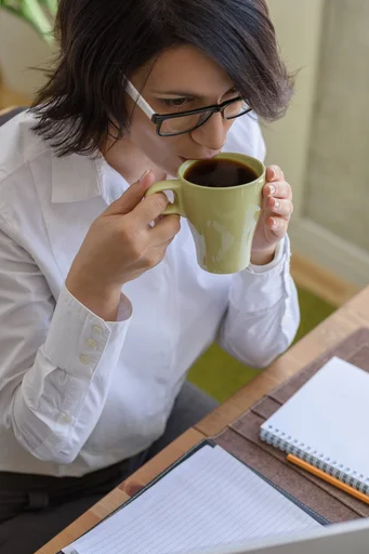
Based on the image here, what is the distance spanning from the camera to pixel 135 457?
142 cm

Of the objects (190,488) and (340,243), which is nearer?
(190,488)

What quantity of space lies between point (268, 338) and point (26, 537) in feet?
1.46

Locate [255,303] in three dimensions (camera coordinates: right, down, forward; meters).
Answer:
(0.10, 0.04, 1.32)

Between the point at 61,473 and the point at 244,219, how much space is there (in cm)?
53

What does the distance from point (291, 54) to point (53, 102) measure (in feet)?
4.05

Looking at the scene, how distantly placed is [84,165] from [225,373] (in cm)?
121

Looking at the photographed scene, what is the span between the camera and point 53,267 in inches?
46.8

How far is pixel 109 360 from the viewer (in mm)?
1158

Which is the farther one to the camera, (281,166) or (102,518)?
(281,166)

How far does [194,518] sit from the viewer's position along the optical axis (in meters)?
1.05

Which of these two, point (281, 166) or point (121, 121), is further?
point (281, 166)

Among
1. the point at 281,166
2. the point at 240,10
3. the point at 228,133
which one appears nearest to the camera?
the point at 240,10

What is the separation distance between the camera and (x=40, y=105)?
48.0 inches

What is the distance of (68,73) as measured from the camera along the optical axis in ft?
3.76

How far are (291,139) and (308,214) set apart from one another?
0.24m

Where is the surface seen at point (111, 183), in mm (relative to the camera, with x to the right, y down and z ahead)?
(-96, -124, 1228)

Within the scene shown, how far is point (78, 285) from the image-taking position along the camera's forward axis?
1081 mm

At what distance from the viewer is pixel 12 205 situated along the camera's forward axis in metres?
1.17

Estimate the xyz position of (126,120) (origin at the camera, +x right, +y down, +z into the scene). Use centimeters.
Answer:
(-7, -19, 112)

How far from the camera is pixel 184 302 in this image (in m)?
1.35

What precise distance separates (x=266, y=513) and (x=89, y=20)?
60 cm

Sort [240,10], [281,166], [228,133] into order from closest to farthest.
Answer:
[240,10] → [228,133] → [281,166]
